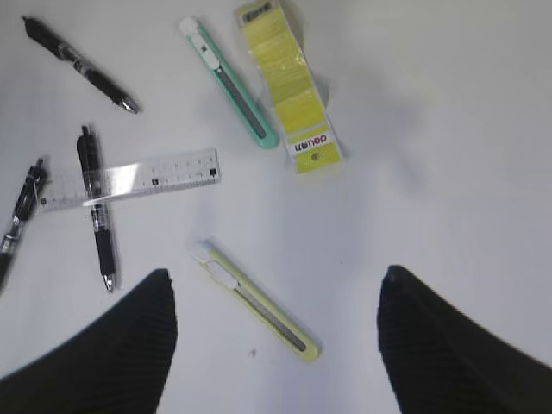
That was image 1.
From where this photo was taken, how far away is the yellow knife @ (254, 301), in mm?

332 mm

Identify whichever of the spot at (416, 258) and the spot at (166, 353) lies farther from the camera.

the spot at (416, 258)

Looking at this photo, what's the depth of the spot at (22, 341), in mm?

385 mm

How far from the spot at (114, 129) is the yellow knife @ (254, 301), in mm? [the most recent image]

192 mm

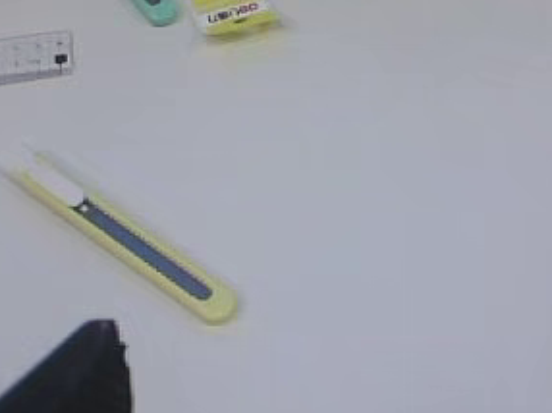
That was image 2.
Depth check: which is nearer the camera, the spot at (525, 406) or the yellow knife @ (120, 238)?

the spot at (525, 406)

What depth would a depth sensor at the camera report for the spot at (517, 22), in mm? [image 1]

305 mm

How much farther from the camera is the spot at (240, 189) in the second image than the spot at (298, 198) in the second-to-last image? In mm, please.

70 mm

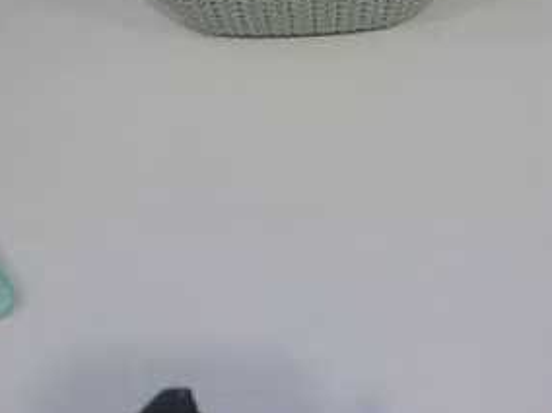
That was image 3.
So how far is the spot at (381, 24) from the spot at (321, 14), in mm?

31 mm

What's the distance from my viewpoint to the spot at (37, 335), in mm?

353 mm

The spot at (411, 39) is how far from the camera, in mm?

418 mm

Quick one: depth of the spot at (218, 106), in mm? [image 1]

351 mm

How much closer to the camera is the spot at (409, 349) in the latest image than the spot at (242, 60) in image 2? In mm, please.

109 mm

